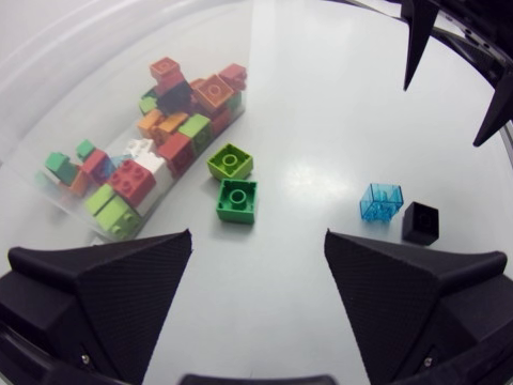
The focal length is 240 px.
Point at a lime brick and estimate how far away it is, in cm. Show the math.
Pixel: (230, 162)
Endpoints: (216, 179), (244, 151)
Size in the image = sqrt((244 - 216)^2 + (179 - 151)^2) = 40 px
Actual size: about 3.7 cm
Depth = focal length * actual size / size in the image = 240 * 3.7 / 40 = 22.2 cm
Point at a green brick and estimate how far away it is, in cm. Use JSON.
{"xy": [236, 200], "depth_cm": 21.6}
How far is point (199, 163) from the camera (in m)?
0.26
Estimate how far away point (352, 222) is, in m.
0.21
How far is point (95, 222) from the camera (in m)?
0.16
